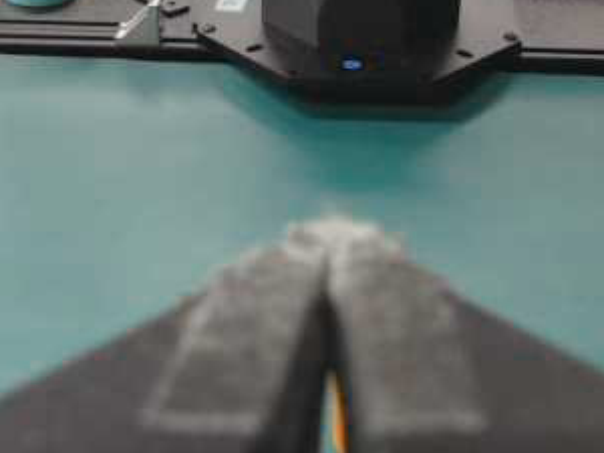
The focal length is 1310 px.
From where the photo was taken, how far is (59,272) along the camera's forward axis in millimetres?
631

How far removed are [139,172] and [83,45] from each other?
0.14m

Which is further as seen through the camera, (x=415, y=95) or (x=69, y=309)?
(x=415, y=95)

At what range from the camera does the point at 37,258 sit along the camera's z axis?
0.64 m

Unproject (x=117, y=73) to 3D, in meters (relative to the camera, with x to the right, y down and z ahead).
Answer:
(-0.112, -0.093, 0.800)

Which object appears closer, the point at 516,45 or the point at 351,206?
the point at 351,206

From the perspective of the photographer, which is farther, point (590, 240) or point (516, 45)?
point (516, 45)

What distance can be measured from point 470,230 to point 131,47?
26.4 cm

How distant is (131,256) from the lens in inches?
25.29

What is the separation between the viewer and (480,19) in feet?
2.67

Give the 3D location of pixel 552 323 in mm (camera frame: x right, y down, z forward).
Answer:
(116, 45, 604)

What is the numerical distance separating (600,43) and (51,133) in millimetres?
353

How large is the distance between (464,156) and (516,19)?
0.448 ft

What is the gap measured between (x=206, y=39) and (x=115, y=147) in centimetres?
11.1

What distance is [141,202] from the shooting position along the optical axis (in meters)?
0.68

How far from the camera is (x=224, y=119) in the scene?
0.76 meters

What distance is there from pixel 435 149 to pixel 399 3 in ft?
0.29

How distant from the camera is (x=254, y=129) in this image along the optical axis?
747 millimetres

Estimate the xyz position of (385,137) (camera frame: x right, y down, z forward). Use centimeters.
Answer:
(4.7, -5.0, 74.1)

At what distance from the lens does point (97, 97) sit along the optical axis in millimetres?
773

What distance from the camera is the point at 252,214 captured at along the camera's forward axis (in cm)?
67.4
